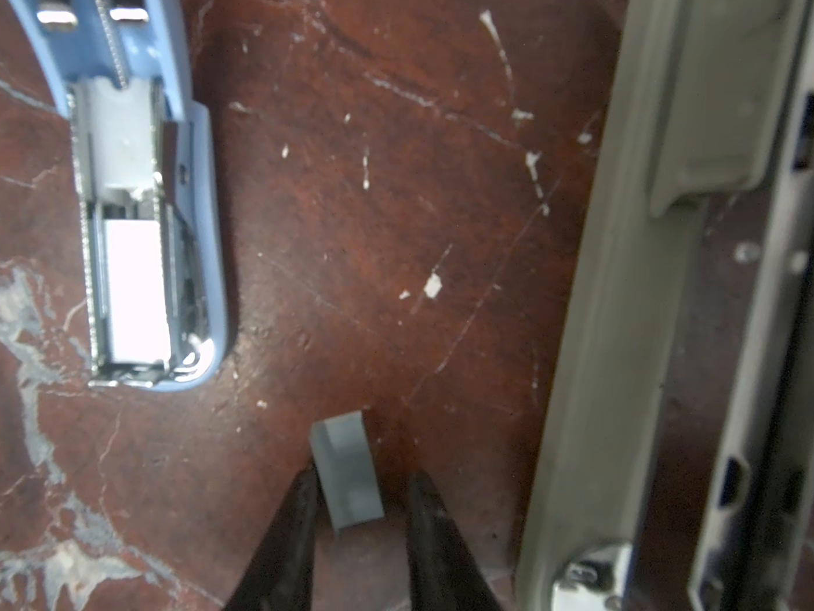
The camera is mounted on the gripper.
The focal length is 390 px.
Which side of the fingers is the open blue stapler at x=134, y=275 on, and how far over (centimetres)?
left 4.2 centimetres
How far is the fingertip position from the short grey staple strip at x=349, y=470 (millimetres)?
4 millimetres
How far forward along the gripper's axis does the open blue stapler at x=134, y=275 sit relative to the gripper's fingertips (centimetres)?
0.6 centimetres
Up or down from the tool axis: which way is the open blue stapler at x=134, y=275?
up
